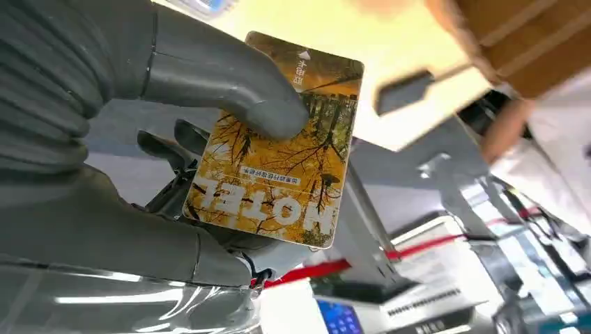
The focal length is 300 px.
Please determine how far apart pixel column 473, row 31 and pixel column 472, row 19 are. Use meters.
0.009
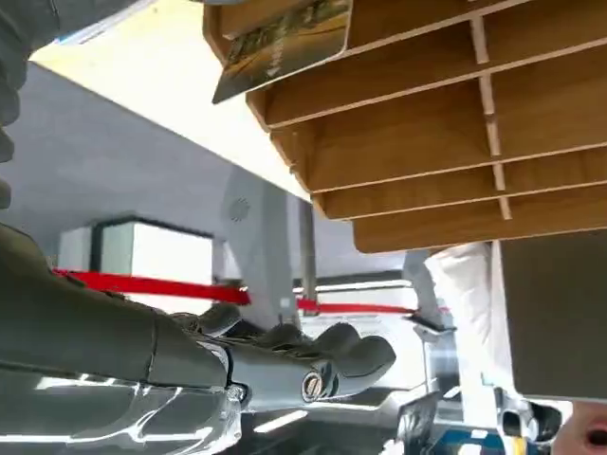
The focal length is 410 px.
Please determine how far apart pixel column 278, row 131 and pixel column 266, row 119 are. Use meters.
0.014
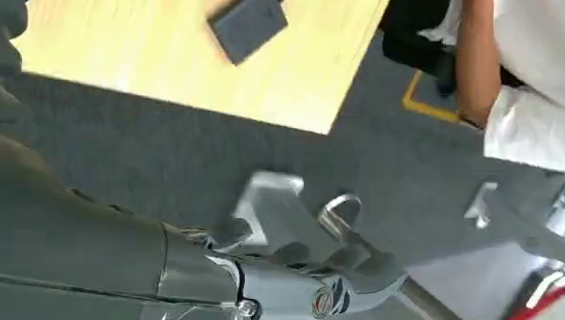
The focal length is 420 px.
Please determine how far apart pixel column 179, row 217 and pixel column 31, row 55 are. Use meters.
1.209
